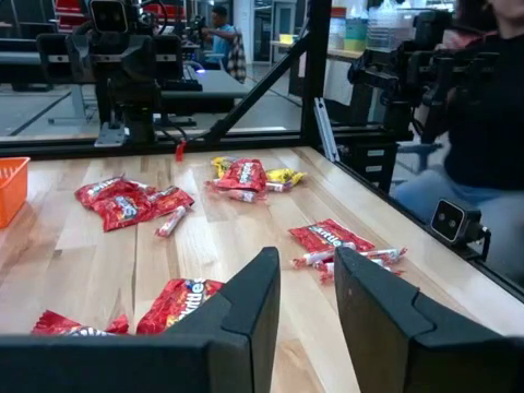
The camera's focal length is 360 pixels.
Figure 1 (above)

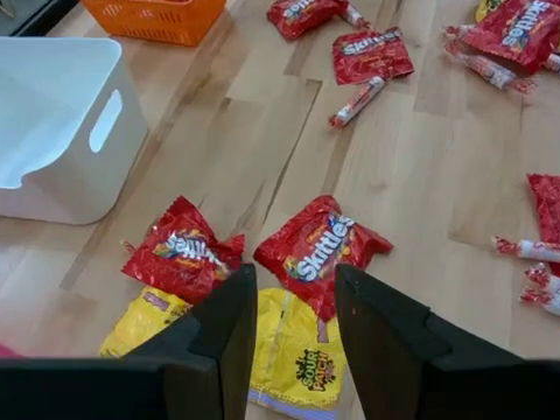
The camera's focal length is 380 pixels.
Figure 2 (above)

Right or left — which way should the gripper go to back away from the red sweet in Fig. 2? left
